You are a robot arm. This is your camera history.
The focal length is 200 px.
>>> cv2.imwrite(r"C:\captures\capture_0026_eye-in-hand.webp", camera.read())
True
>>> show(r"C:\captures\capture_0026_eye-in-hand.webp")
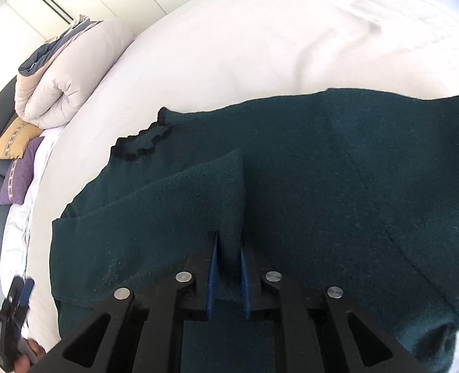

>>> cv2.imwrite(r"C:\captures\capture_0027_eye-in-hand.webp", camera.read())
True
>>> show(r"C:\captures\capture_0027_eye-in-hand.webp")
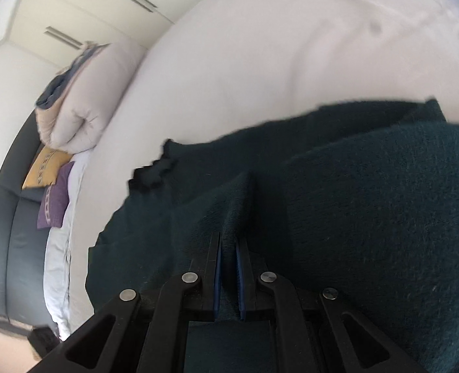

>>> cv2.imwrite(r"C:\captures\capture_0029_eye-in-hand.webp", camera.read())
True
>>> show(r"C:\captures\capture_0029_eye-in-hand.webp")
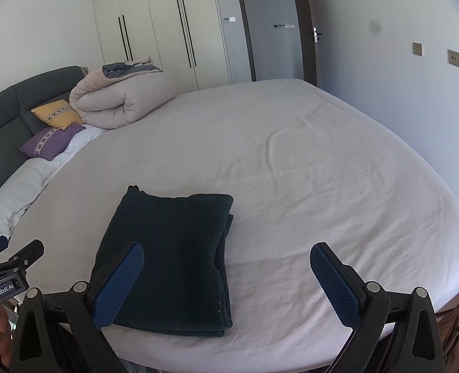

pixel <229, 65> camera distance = 196.7 cm
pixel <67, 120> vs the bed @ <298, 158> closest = the bed @ <298, 158>
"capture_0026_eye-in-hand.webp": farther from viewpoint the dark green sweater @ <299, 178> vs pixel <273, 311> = the dark green sweater @ <299, 178>
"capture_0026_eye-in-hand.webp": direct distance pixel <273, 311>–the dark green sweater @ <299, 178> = 8.2 cm
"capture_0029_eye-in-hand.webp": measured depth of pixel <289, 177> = 34.8 cm
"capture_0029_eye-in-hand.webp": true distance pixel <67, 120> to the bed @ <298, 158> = 130.5 cm
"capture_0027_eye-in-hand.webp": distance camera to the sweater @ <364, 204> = 7.7 cm
